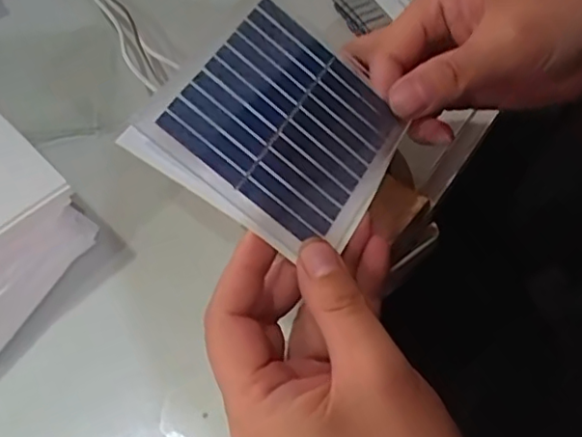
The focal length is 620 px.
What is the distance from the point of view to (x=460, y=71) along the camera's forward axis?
26.5 cm

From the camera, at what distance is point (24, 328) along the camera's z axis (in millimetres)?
328

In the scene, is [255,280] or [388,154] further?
[388,154]

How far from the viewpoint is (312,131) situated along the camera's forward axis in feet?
0.847

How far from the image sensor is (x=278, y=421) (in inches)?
8.21

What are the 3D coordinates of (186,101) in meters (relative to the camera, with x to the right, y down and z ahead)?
(-0.040, -0.044, 0.236)

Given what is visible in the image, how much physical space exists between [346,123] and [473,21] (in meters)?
0.077

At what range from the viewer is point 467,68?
26.5 cm

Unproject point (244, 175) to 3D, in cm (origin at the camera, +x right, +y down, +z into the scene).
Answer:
(-1.8, -1.7, 24.0)

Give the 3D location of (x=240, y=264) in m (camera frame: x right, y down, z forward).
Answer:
(-0.019, 0.017, 0.232)

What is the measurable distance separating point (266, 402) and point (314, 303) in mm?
39

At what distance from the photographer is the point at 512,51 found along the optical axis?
264 mm

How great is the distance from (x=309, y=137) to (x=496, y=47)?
0.090m

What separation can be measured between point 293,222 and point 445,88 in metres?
0.091

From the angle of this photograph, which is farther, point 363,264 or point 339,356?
point 363,264

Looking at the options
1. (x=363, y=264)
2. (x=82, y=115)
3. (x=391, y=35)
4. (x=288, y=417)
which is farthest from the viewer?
(x=82, y=115)

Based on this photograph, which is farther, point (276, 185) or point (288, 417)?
point (276, 185)

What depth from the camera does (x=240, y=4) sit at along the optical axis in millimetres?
513

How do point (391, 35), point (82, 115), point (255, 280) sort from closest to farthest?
point (255, 280) < point (391, 35) < point (82, 115)

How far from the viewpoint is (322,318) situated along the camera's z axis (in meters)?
0.225

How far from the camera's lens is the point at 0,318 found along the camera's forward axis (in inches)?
12.26

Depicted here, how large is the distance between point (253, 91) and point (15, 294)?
6.42 inches

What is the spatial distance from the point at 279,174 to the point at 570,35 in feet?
0.464
